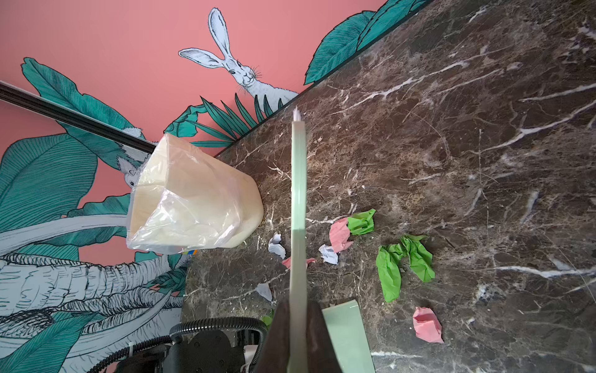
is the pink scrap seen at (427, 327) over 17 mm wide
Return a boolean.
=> True
